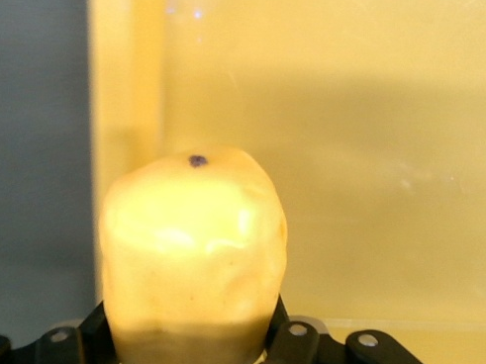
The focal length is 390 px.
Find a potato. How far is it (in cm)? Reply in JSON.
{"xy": [192, 273], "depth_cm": 9.9}
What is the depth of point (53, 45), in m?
0.169
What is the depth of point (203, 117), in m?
0.181
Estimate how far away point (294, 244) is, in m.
0.212
